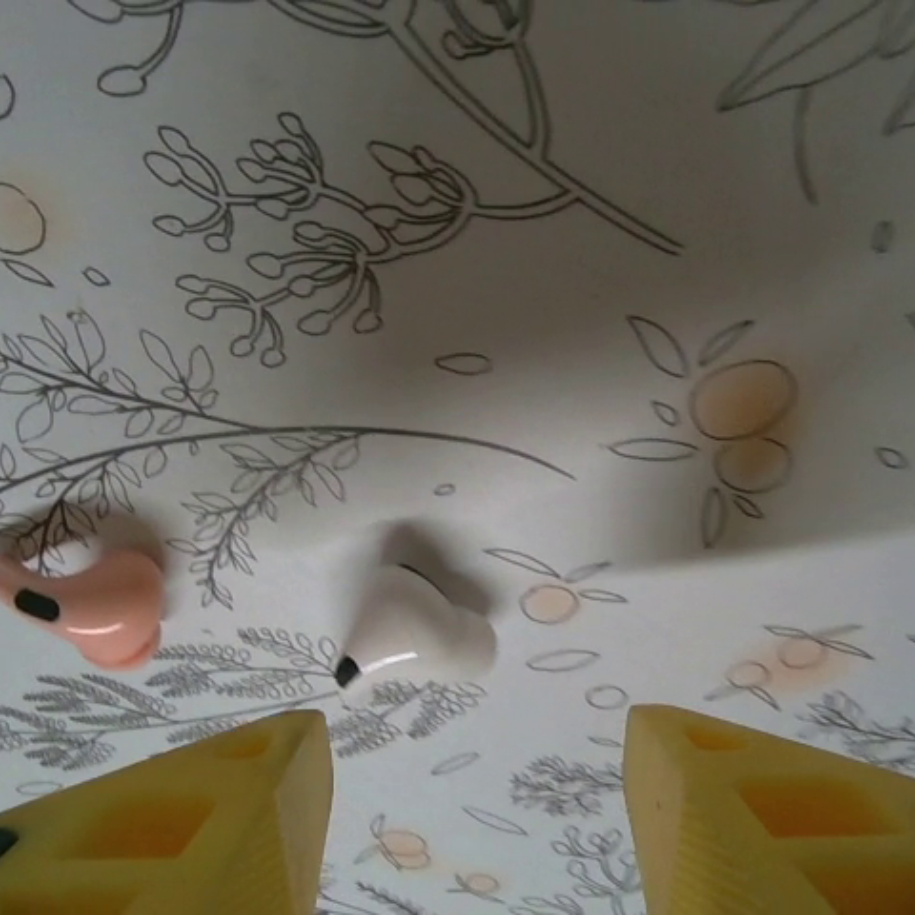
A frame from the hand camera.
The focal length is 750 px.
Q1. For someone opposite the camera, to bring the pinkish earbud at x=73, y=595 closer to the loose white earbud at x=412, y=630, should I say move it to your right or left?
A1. left

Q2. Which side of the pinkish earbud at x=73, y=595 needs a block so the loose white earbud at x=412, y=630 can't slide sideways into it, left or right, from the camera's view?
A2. right

